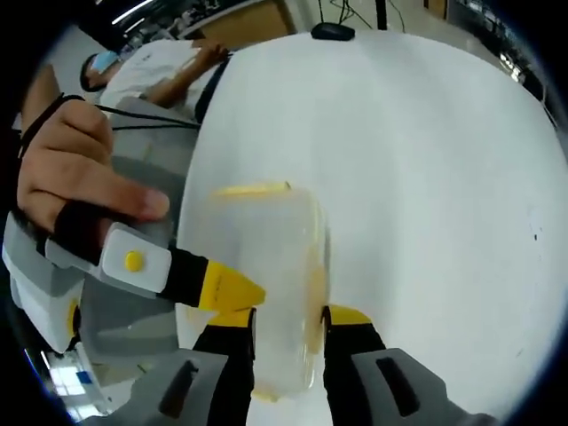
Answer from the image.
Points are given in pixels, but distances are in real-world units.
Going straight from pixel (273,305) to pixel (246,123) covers 25 cm.
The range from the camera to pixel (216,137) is 27 cm.
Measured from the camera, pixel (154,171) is 25 cm away.
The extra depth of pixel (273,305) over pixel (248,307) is 9 cm.
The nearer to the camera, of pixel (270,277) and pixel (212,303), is pixel (212,303).
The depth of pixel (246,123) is 25 cm.
